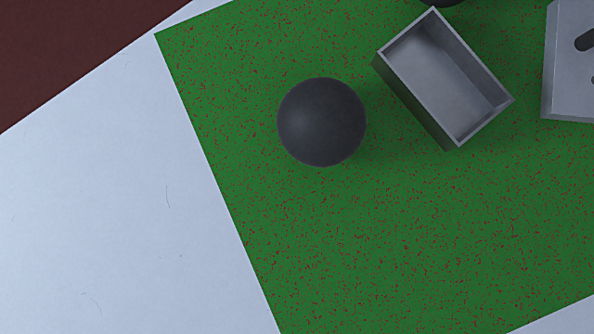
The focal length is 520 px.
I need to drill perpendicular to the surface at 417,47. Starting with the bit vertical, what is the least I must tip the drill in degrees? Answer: 0
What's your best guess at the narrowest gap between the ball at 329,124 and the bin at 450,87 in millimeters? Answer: 32
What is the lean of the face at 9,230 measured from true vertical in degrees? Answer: 90
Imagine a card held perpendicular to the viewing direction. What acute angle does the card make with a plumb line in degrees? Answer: 86
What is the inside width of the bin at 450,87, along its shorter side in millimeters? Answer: 51
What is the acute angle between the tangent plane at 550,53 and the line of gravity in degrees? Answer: 1
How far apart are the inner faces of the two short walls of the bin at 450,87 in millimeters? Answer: 88
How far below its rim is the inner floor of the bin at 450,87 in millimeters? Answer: 33
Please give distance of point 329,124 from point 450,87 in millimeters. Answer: 126
